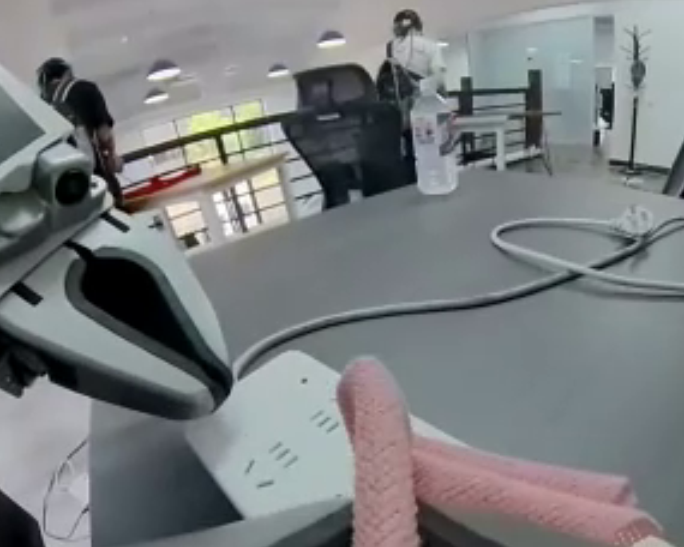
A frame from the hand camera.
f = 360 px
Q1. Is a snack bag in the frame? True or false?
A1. False.

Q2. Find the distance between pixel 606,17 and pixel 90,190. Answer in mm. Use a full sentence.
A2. From pixel 606,17 to pixel 90,190 it is 6137 mm.

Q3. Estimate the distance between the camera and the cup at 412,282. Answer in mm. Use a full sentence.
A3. This photo doesn't show any cup.

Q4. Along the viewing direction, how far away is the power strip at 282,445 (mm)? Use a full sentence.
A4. The distance from the camera to the power strip at 282,445 is 156 mm.

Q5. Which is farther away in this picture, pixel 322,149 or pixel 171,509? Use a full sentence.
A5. Of the two, pixel 322,149 and pixel 171,509, the farther is pixel 322,149.

